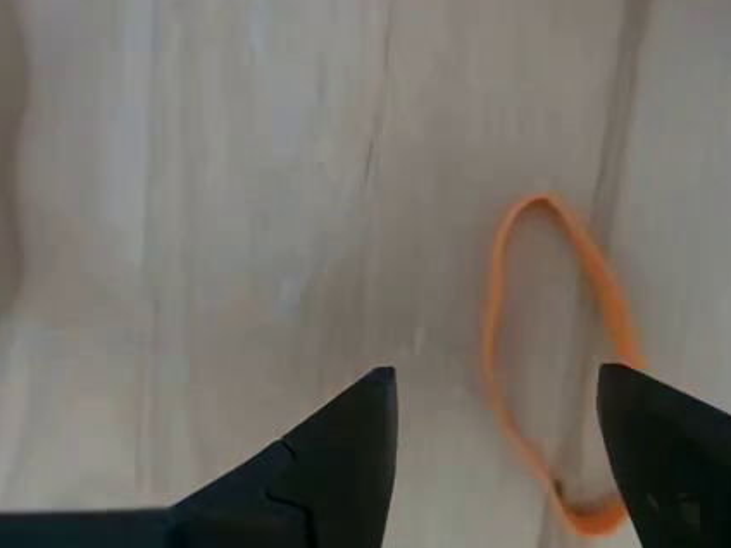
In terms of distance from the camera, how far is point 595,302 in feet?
0.359

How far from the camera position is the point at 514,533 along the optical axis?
11.8 cm

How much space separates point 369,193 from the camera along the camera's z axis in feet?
0.366

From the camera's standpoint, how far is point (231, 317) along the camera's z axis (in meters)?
0.118

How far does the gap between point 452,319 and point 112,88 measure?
0.079 m

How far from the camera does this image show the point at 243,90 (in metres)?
0.111

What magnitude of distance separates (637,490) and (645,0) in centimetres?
9.0

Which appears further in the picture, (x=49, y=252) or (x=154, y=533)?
(x=49, y=252)

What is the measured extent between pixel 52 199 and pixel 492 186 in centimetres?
8.6

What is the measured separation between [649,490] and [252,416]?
0.256ft

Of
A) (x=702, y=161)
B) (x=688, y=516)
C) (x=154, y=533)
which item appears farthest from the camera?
(x=702, y=161)

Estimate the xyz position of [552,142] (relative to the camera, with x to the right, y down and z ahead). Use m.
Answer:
(0.037, -0.026, 0.106)

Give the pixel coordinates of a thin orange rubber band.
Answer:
(556, 378)

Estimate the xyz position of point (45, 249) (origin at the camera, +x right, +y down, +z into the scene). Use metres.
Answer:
(-0.063, -0.005, 0.120)

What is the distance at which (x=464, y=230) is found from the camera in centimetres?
11.1

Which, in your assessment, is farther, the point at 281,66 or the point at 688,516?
the point at 281,66

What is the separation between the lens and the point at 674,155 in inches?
4.09

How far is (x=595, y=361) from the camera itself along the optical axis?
0.111 metres
